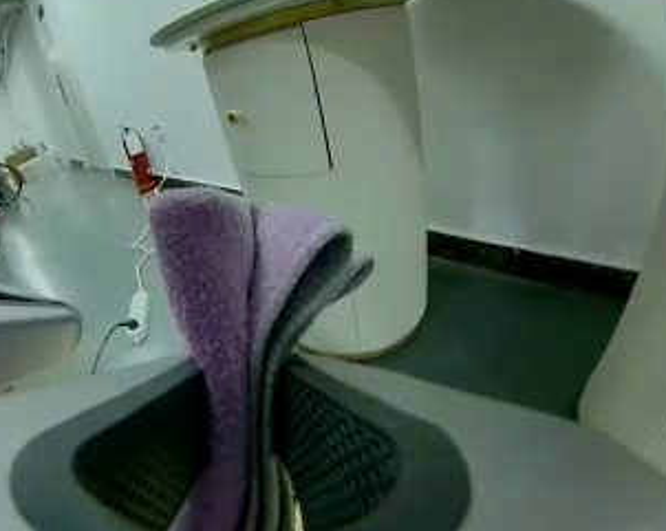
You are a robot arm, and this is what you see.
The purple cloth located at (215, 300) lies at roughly 4 inches from the camera.
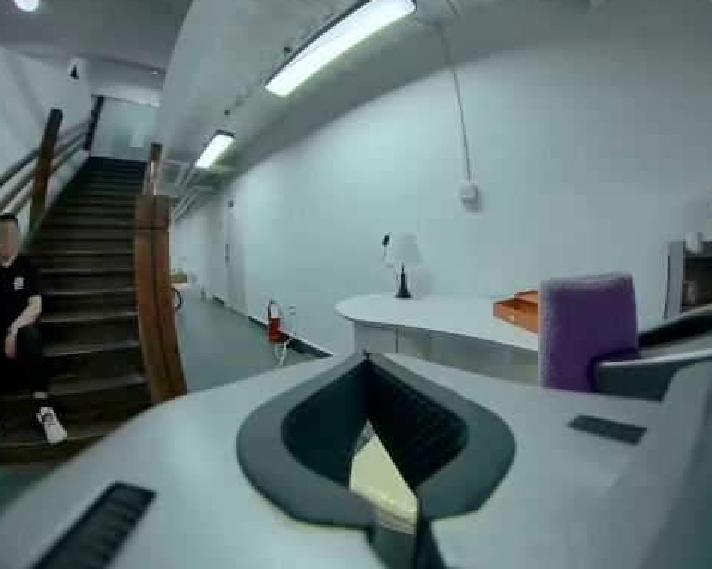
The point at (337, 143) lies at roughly 65 inches from the camera.
